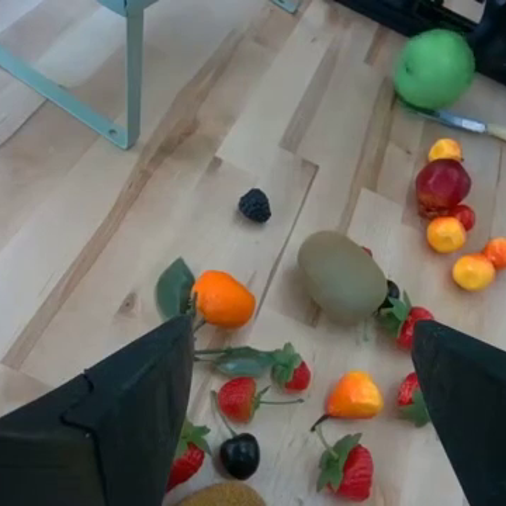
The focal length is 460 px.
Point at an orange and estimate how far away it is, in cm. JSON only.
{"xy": [221, 297], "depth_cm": 28.6}
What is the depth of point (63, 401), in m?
0.07
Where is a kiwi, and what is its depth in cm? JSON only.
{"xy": [343, 274], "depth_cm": 31.9}
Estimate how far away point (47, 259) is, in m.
0.31
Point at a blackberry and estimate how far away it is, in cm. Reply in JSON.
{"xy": [256, 205], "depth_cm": 35.7}
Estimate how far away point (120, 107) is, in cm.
39.1
